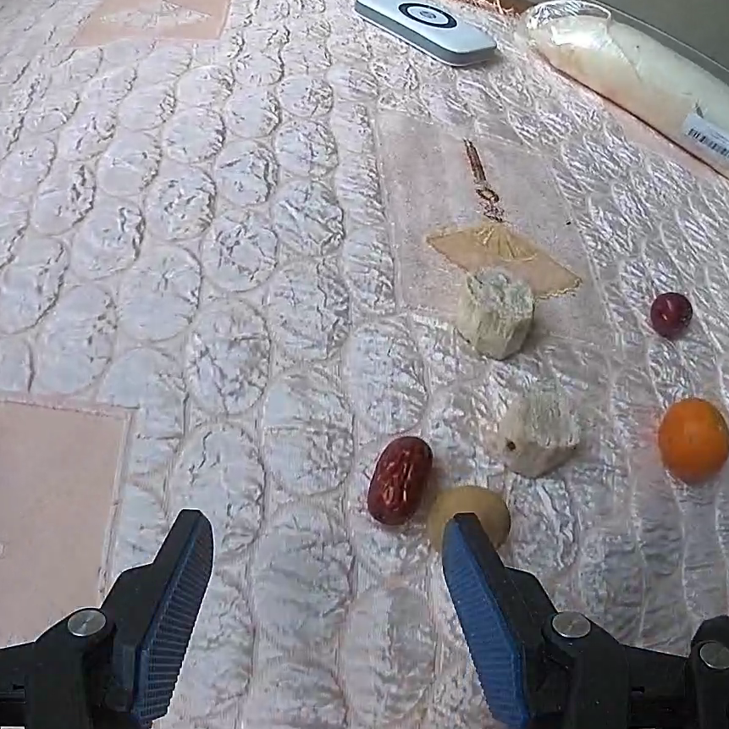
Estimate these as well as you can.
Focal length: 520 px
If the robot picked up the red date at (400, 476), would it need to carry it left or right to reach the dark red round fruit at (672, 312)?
Right
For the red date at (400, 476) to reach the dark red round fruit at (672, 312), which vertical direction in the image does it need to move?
Up
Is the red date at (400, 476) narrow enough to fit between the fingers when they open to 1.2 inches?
Yes
